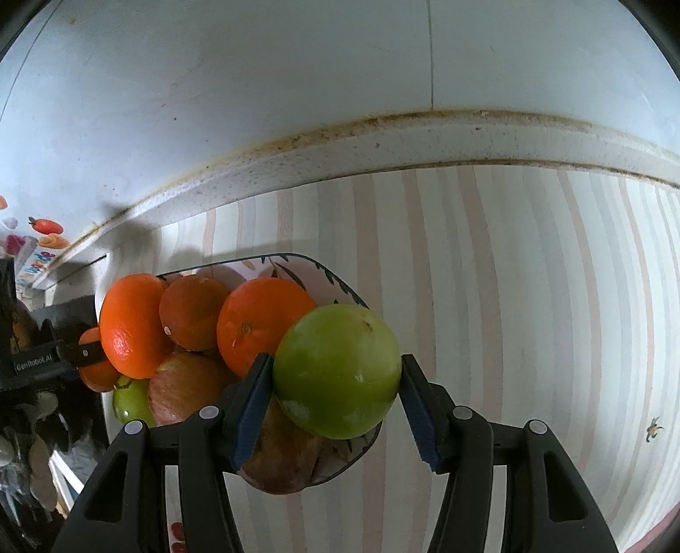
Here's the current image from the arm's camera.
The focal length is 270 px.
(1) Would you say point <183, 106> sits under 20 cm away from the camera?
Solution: Yes.
